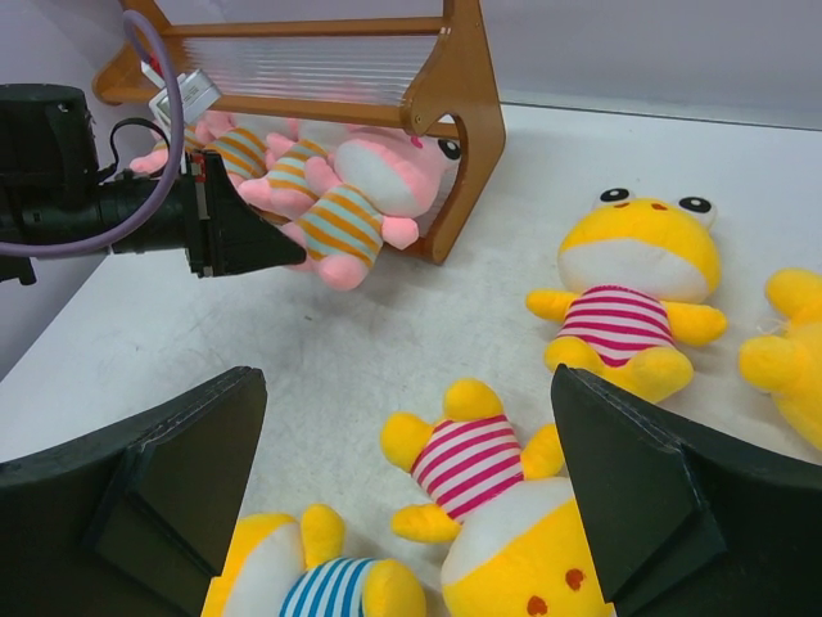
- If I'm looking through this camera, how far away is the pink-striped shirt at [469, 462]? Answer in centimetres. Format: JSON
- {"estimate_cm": 34.7}
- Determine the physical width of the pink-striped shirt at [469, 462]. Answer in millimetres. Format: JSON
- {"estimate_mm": 77}
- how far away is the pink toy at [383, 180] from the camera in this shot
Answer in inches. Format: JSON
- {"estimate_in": 17.9}
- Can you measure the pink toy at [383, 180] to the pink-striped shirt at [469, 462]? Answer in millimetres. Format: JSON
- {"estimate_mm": 254}
